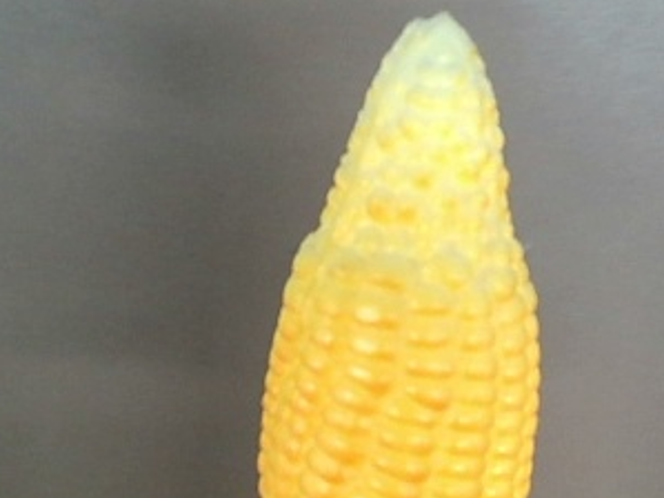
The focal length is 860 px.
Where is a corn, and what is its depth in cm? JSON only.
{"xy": [405, 359], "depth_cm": 11.9}
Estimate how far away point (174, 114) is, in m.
0.288
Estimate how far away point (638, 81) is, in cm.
28.1
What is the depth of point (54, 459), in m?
0.327
